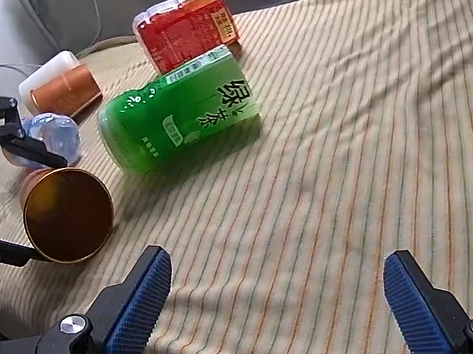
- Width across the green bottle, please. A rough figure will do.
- Probably around 2 inches.
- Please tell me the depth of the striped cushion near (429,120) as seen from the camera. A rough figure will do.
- 9 inches or so.
